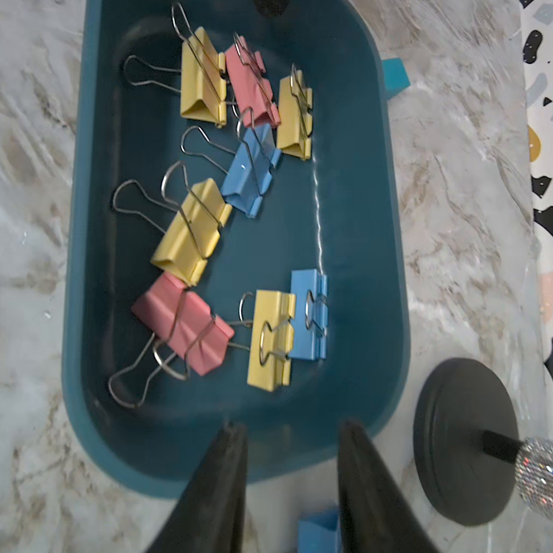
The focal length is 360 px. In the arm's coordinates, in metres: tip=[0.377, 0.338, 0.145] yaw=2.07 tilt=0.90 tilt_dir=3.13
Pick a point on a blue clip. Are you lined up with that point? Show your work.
Blue clip: at (313, 531)
Going straight down, the gripper lands at: (176, 391)
Offset right in the picture ≈ 0.082 m
Offset up in the picture ≈ -0.072 m
Picture right, in the arm's axes = (cos(yaw), sin(yaw)) = (cos(2.07), sin(2.07)) = (-0.479, 0.878)
Picture up, in the arm's axes = (-sin(yaw), cos(yaw)) = (-0.878, -0.479)
Move = offset right × picture right + offset up × picture up = 0.082 × (-0.479, 0.878) + (-0.072) × (-0.878, -0.479) = (0.024, 0.106) m
New position = tip + move = (0.377, 0.338) + (0.024, 0.106) = (0.401, 0.444) m
Distance to move = √(0.024² + 0.106²) = 0.109 m
Lined up (within 0.02 m)? 0.109 ≥ 0.02, so no
